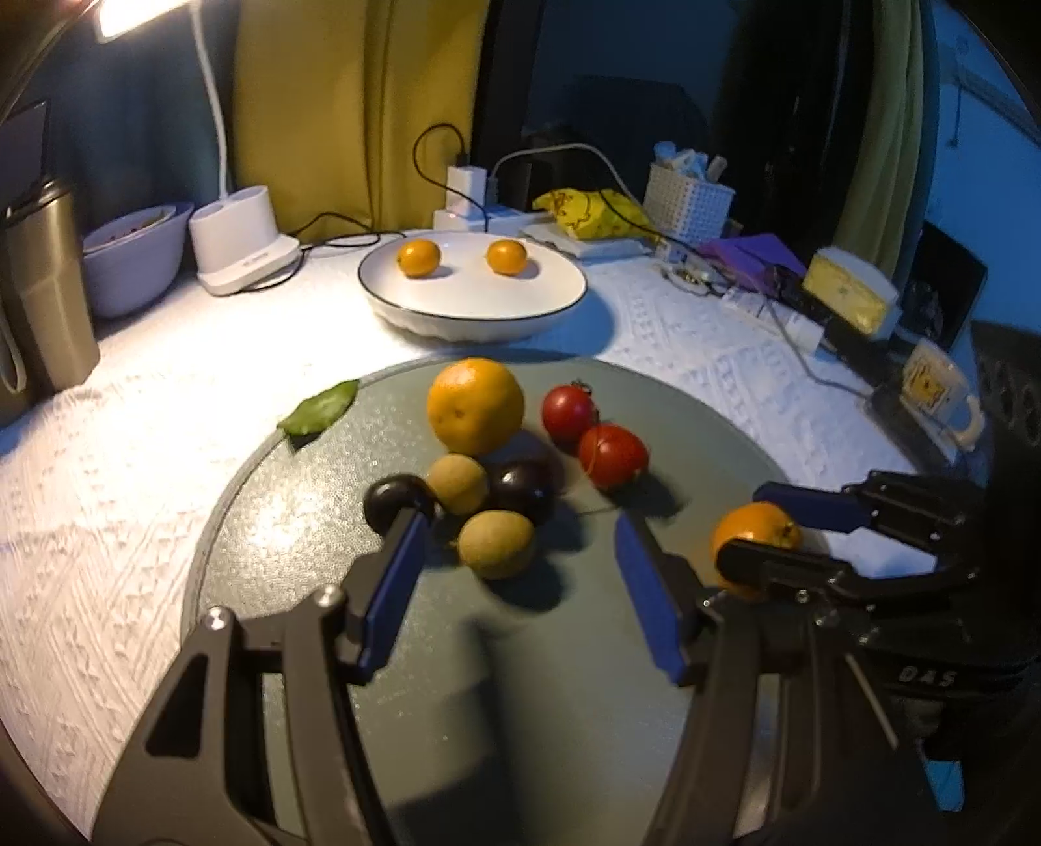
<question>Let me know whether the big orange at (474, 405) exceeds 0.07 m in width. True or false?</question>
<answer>False</answer>
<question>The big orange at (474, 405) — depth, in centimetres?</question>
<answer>Roughly 16.2 cm from the viewpoint.</answer>
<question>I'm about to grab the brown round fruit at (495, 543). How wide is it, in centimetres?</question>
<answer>Something like 2.8 cm.</answer>
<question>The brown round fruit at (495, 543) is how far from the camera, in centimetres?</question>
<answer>Its depth is about 13.2 cm.</answer>
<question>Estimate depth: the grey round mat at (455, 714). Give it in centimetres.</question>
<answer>Looks like 10.3 cm.</answer>
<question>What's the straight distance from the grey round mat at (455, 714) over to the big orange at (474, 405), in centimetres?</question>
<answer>11.8 cm or so.</answer>
